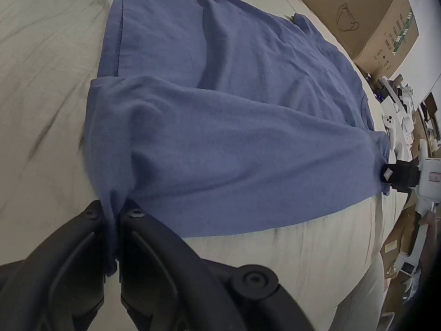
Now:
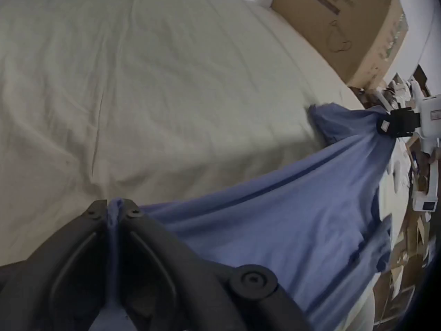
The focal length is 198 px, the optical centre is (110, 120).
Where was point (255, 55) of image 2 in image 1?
out of view
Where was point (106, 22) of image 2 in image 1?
out of view
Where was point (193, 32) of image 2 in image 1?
out of view
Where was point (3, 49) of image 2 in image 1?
out of view
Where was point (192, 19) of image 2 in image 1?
out of view
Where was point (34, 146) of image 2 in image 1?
out of view
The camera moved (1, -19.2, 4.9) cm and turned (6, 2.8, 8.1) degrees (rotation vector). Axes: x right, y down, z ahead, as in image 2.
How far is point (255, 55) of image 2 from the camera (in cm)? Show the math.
Same point in image 1: out of view, so can't triangulate
Depth ≈ 37.9 cm
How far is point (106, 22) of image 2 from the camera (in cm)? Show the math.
Same point in image 1: out of view, so can't triangulate
Depth ≈ 43.6 cm
